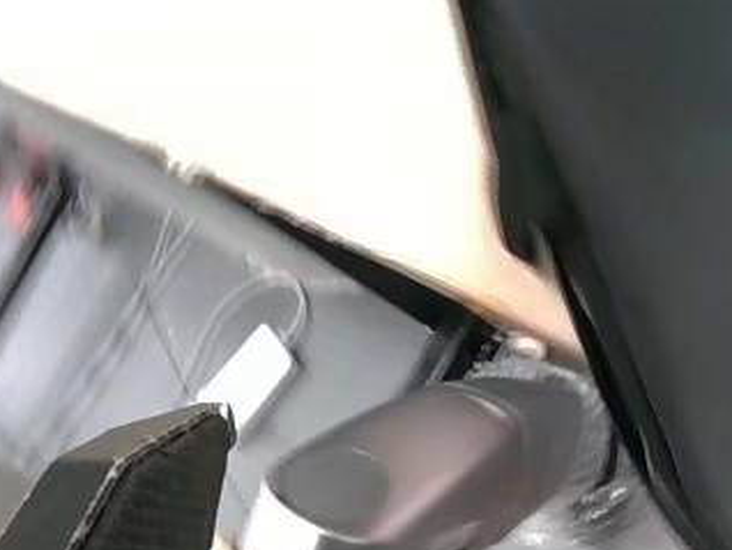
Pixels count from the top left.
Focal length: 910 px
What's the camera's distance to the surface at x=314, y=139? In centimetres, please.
35.8 cm
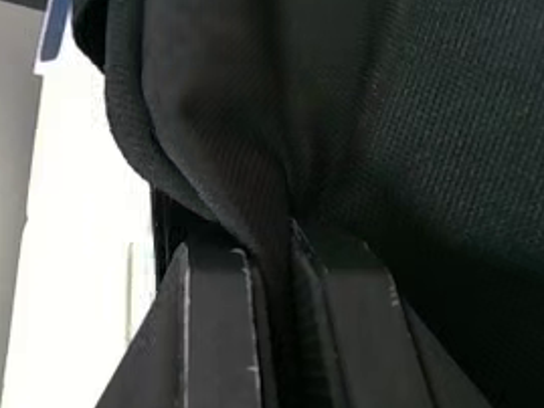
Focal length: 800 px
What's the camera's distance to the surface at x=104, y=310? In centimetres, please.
45.1 cm
